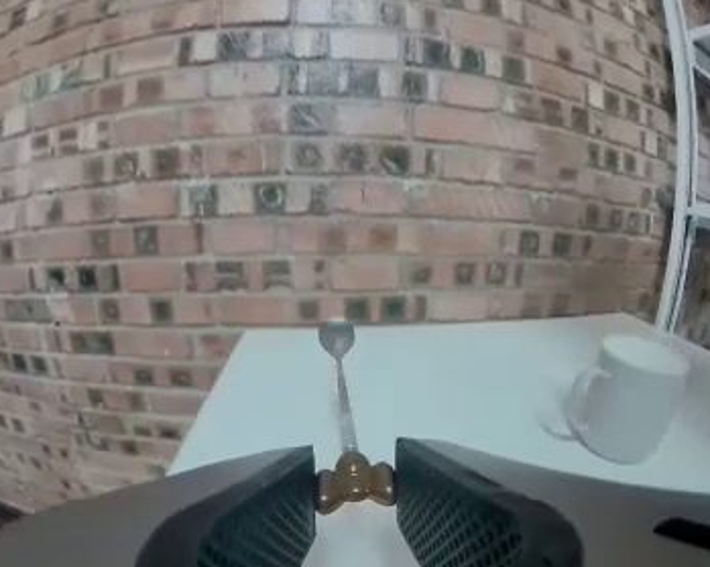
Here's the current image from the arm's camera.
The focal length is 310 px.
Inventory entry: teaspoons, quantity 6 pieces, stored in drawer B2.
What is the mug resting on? The mug is resting on a white table.
Looking at this photo, what's the depth of pixel (352, 29)? I need it in meters. 0.407 m
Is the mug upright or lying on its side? upright
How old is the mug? can't tell from the photo
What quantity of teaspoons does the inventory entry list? 6 pieces
